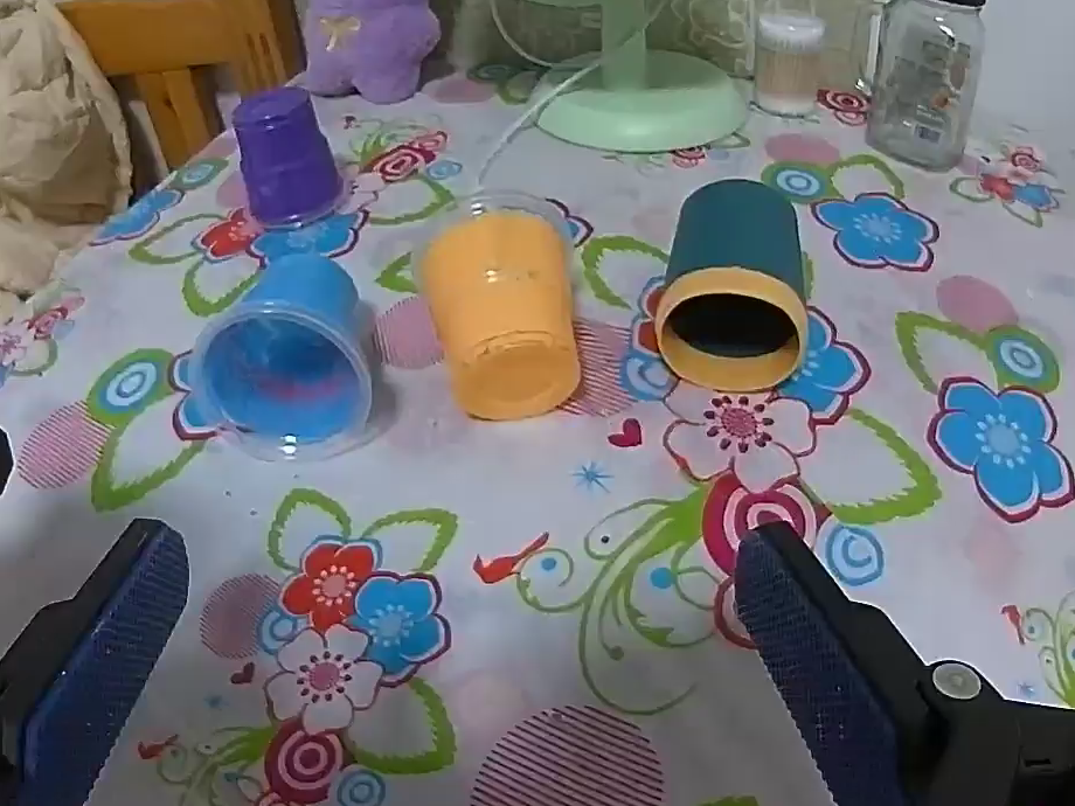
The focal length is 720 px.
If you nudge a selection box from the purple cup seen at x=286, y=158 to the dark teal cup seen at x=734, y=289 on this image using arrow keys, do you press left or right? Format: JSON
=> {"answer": "right"}
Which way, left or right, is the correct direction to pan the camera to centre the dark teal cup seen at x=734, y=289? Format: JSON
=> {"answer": "right"}
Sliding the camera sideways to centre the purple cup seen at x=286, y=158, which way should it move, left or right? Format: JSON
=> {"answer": "left"}
